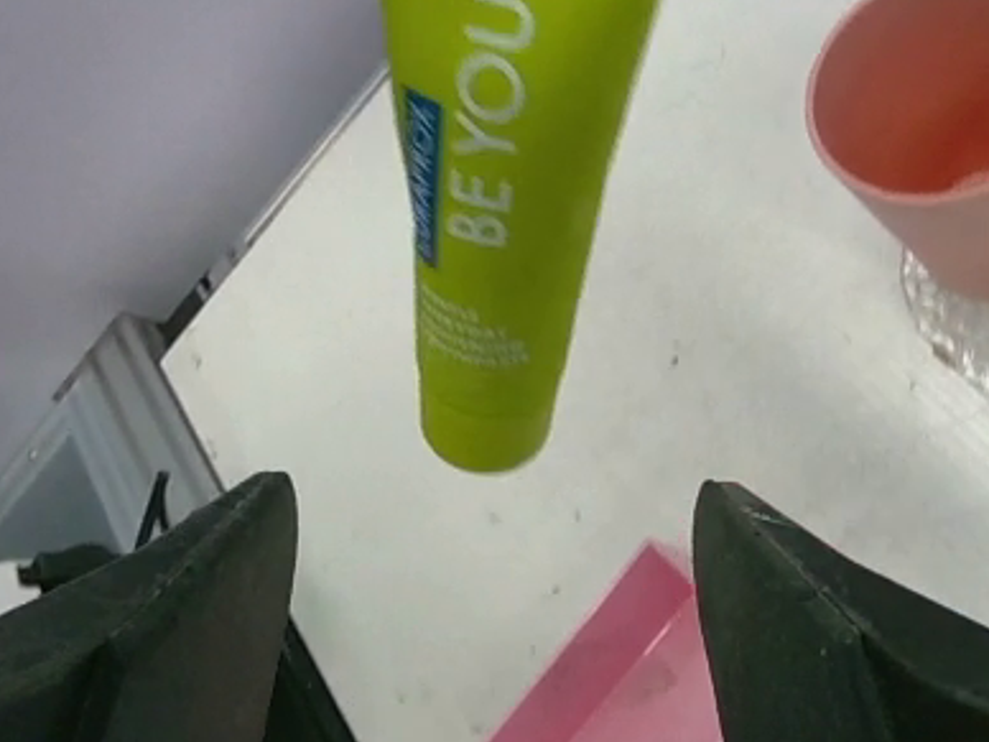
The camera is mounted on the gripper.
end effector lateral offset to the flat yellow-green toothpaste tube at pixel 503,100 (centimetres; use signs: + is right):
0.2
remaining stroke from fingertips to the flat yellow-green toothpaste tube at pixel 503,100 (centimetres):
4.0
